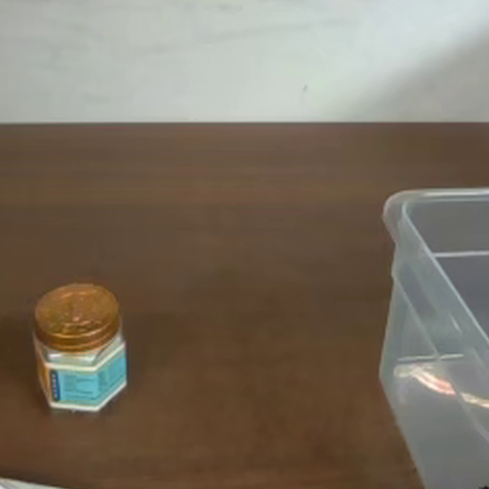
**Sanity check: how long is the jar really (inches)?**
2.4

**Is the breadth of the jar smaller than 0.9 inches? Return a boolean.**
false

